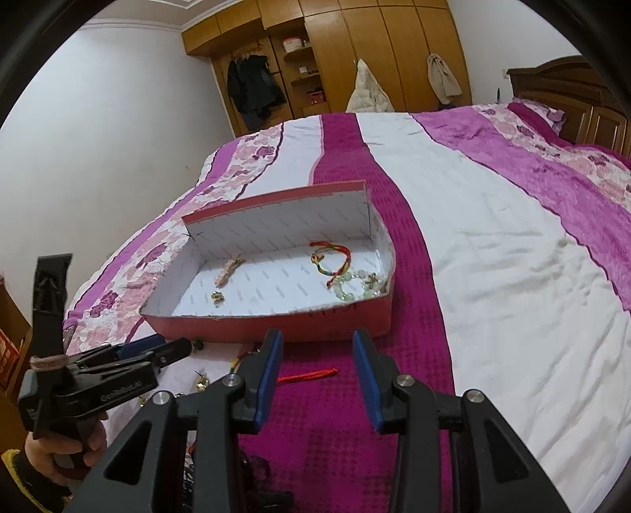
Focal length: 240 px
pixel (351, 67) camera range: 1.727 metres
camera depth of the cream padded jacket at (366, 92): 1.802 metres
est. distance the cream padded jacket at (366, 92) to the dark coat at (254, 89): 1.394 metres
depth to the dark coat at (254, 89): 2.235 metres
